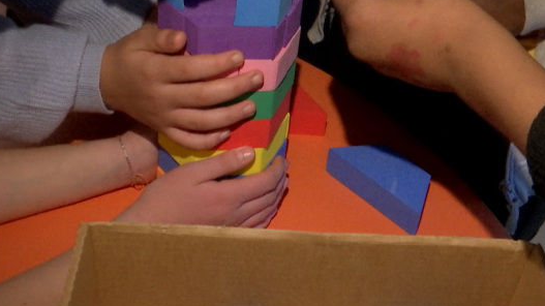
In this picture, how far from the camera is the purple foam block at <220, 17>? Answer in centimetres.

about 71.7 centimetres

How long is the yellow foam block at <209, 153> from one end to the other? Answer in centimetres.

about 9.2 centimetres

